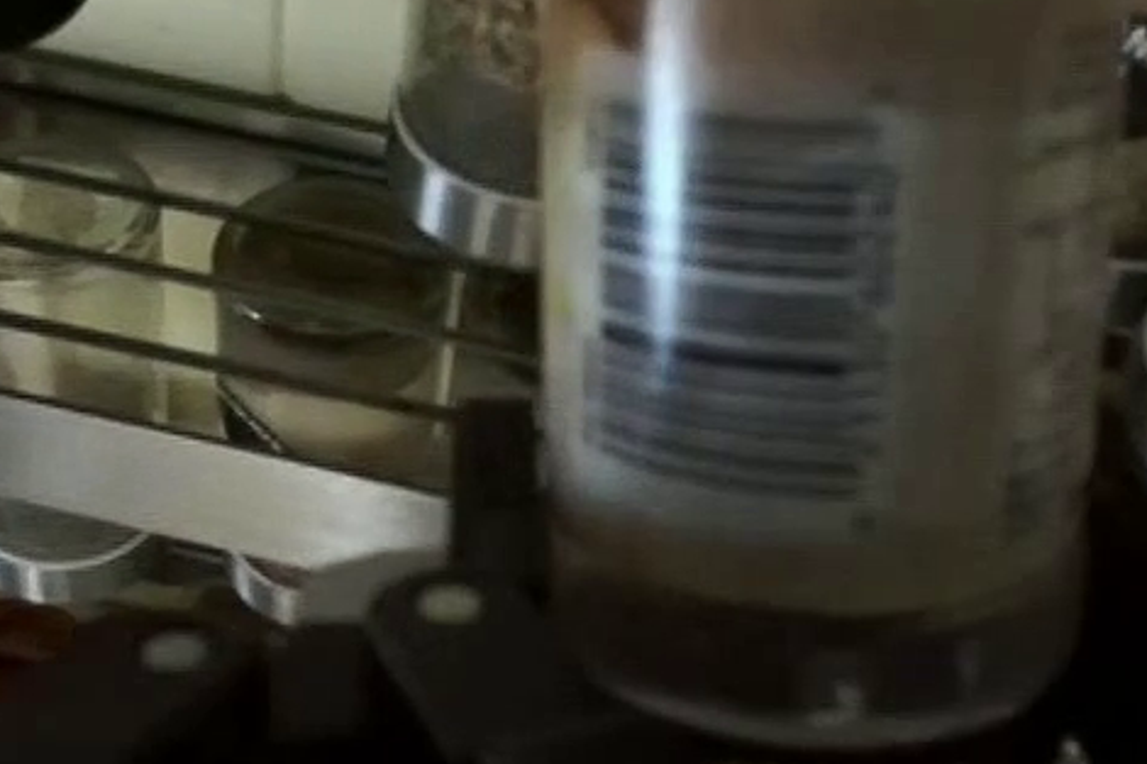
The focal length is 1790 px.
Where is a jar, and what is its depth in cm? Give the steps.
Position in the image: (843, 145)
Edge pixels: (539, 134), (1110, 150)
Apparent size = sqrt((1110 - 539)^2 + (150 - 134)^2) = 571 px
Real size ≈ 3.9 cm
Depth = focal length * real size / apparent size = 1790 * 3.9 / 571 = 12.2 cm
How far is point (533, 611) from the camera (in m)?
0.124
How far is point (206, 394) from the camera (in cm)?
29.2
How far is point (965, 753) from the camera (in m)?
0.132
